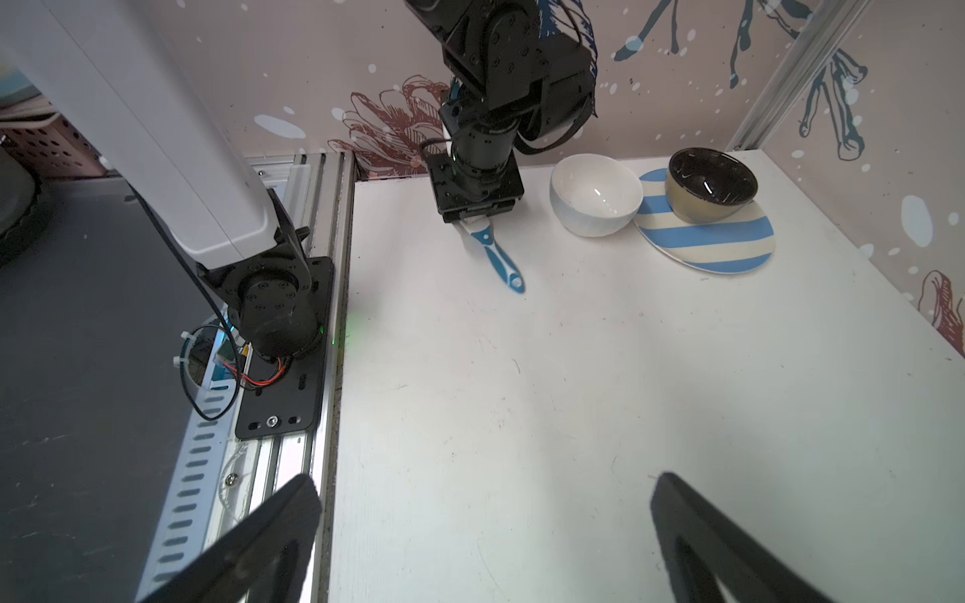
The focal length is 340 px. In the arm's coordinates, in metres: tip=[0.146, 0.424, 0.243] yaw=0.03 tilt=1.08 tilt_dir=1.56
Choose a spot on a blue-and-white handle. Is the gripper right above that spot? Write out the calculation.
Blue-and-white handle: pixel (499, 258)
Spot straight below the gripper: (466, 533)
Offset right in the picture ≈ 0.032 m
Offset up in the picture ≈ 0.279 m
Picture right, in the arm's axes = (cos(yaw), sin(yaw)) = (cos(0.03), sin(0.03)) = (1.000, 0.030)
Picture up, in the arm's axes = (-sin(yaw), cos(yaw)) = (-0.030, 1.000)
Move = offset right × picture right + offset up × picture up = 0.032 × (1.000, 0.030) + 0.279 × (-0.030, 1.000) = (0.024, 0.280) m
New position = tip + move = (0.146, 0.424) + (0.024, 0.280) = (0.170, 0.704) m
Length of the move = √(0.024² + 0.280²) = 0.281 m
Lined up (within 0.02 m)? 0.281 ≥ 0.02, so no
